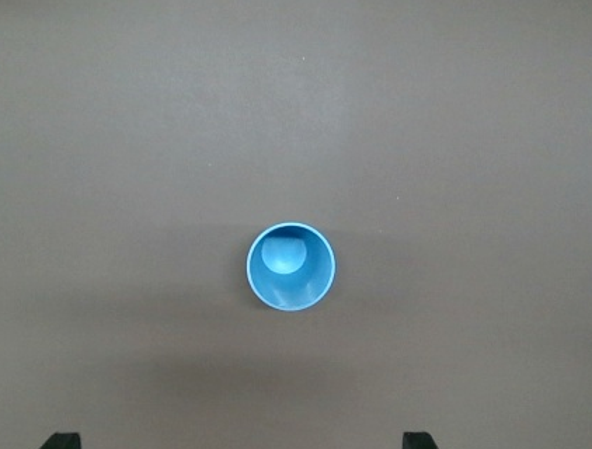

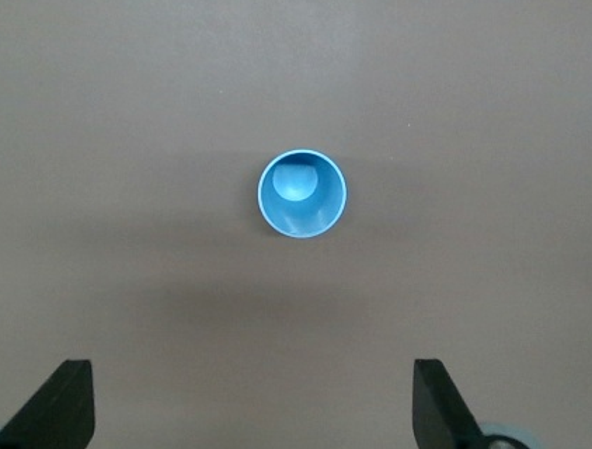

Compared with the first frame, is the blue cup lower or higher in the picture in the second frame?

Higher

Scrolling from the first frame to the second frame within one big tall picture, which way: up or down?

Down

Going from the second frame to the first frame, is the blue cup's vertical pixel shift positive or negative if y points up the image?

Negative

